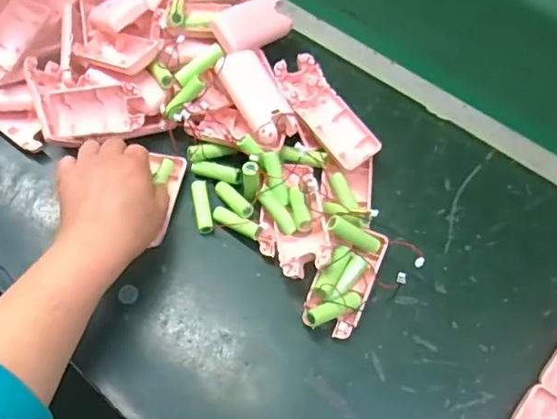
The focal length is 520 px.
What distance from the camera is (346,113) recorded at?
0.51 m

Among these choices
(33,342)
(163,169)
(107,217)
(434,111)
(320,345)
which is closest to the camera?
(33,342)

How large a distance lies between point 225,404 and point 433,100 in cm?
37.3

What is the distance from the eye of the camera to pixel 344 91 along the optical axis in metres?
0.56

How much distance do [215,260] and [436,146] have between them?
0.802ft

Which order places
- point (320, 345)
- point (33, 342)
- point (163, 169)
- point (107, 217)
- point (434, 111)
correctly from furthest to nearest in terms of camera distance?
point (434, 111) > point (163, 169) > point (320, 345) > point (107, 217) > point (33, 342)

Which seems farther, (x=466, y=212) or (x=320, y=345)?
(x=466, y=212)

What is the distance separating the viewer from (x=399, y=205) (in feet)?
1.63

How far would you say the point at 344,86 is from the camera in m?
0.57

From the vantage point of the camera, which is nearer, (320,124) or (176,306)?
(176,306)

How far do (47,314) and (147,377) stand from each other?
0.11 metres

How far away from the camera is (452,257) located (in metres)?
0.48

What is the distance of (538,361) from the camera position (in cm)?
43.0

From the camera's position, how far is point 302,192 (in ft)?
1.54

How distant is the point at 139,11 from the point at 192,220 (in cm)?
20.5

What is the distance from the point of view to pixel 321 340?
0.43 m

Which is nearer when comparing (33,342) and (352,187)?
(33,342)

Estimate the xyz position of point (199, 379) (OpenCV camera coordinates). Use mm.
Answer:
(-65, 140, 414)

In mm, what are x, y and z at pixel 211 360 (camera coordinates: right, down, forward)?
(-56, 126, 421)

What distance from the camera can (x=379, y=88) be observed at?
575 mm

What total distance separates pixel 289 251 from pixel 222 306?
7.6cm

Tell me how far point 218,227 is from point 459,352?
0.761 ft

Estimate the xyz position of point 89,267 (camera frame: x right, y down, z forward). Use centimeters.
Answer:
(-13.8, 4.2, 36.4)
